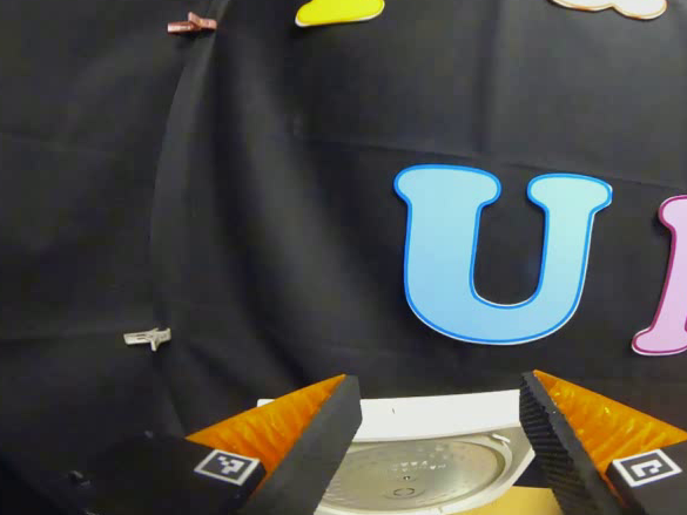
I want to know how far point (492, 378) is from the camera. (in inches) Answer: About 21.5 inches from the camera.
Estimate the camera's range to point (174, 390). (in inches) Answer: The depth is 29.0 inches.
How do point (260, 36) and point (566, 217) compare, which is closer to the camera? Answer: Point (566, 217), it seems.
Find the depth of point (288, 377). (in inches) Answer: Looks like 27.0 inches.
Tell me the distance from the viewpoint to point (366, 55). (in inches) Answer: About 22.3 inches.
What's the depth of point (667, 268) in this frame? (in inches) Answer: 16.3 inches from the camera.
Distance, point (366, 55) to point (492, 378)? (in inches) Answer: About 25.8 inches, straight-line.
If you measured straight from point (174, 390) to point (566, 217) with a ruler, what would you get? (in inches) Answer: About 33.9 inches apart.
